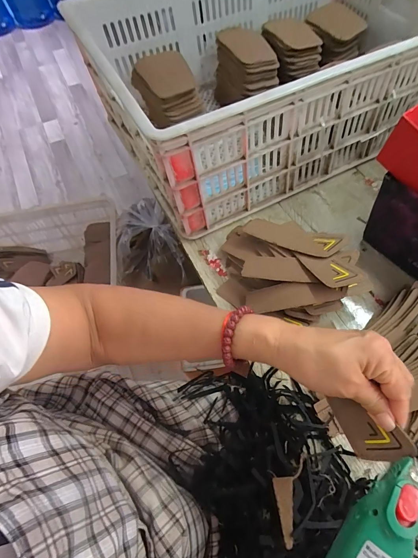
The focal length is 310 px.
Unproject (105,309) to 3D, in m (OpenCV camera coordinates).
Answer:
(-0.091, 0.033, 0.302)

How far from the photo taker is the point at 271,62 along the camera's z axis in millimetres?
668

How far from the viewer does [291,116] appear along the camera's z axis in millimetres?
466

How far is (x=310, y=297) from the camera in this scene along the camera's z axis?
1.305 feet

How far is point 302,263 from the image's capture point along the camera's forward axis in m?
0.414

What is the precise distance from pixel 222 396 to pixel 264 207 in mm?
341

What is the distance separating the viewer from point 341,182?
0.591m

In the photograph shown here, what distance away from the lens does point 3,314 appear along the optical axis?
22.7 cm

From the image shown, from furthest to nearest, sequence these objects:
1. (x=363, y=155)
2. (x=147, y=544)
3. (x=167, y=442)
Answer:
(x=363, y=155), (x=167, y=442), (x=147, y=544)

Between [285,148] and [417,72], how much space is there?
27.0cm

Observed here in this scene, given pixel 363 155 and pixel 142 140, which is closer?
pixel 142 140

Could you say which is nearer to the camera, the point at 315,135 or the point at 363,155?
the point at 315,135

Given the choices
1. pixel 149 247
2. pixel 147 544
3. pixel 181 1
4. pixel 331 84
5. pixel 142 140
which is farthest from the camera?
pixel 149 247

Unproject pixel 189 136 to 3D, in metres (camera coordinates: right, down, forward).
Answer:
(-0.017, -0.167, 0.412)

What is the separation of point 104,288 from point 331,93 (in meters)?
0.422

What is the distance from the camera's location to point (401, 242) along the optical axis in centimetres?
42.9

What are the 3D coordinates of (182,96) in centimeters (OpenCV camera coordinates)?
(-3.8, -33.3, 65.1)

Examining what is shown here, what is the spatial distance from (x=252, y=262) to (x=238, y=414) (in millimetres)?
214

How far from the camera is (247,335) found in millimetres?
249

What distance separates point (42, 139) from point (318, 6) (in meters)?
1.785

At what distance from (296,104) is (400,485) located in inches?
18.42

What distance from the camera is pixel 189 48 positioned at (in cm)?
80.3

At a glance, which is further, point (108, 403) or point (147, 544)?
point (108, 403)
